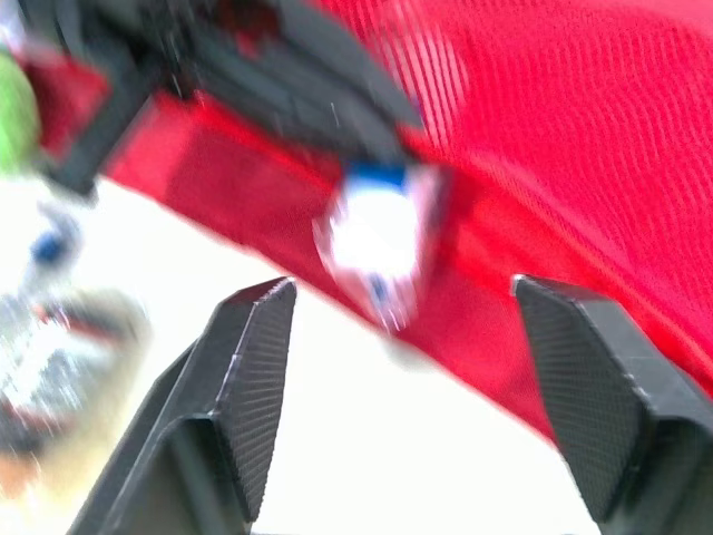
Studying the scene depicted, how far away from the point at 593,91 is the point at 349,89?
8.8cm

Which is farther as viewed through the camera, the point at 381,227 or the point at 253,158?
the point at 253,158

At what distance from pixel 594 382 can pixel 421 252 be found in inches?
2.87

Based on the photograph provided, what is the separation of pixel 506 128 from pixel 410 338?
79mm

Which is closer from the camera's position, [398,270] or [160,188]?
[398,270]

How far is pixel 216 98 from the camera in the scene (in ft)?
0.378

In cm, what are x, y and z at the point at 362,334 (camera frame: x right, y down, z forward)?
(0.1, 2.3, 14.9)

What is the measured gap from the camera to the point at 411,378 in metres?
0.144

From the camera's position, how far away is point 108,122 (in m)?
0.117

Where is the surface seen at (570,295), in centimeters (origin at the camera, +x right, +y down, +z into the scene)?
(3.9, 0.5, 8.0)

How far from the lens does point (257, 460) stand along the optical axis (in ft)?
0.233

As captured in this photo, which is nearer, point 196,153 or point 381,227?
point 381,227

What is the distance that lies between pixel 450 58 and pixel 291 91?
7.1cm

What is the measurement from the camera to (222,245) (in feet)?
0.527

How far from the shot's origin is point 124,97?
4.58 inches

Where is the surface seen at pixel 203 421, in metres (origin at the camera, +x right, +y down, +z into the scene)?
(-0.021, 0.021, 0.059)

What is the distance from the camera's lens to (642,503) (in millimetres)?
61

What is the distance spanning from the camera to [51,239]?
15.5 cm

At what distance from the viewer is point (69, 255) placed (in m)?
0.161

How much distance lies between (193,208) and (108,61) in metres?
0.062
